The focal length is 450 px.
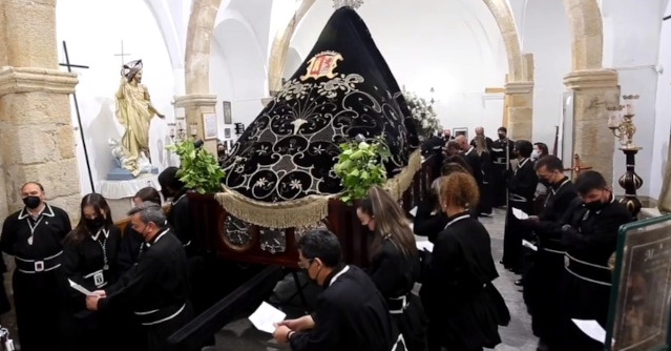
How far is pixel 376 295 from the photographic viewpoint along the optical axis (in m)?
2.01

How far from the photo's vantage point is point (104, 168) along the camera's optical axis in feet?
20.3

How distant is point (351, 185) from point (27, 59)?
2890 mm

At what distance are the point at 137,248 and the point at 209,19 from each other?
5.08 meters

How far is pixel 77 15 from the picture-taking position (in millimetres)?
5809

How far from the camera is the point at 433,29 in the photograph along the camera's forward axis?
45.1 feet

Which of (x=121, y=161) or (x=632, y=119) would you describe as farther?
(x=121, y=161)

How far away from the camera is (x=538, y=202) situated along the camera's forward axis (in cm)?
434

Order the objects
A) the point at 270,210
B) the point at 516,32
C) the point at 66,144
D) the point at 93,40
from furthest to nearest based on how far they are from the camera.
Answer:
the point at 516,32 > the point at 93,40 > the point at 66,144 > the point at 270,210

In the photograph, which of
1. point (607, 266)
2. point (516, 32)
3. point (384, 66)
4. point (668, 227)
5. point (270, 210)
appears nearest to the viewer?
point (668, 227)

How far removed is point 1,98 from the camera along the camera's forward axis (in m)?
3.77

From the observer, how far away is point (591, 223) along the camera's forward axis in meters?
2.72

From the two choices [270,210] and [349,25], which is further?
[349,25]

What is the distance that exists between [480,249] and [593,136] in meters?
3.55

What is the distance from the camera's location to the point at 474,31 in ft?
43.6

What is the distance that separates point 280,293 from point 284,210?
1.76 meters

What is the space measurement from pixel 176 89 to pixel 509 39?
7067 millimetres

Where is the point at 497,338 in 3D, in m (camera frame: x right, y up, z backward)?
(0.96, -0.97, -2.65)

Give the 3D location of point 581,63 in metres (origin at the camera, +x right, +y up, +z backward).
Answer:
(2.88, 1.31, -5.16)

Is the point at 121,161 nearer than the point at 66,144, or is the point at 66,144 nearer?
the point at 66,144

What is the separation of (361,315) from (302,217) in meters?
1.44

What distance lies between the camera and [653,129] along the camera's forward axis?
470 centimetres

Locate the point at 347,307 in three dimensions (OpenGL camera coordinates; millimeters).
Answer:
(49, -555, -1889)
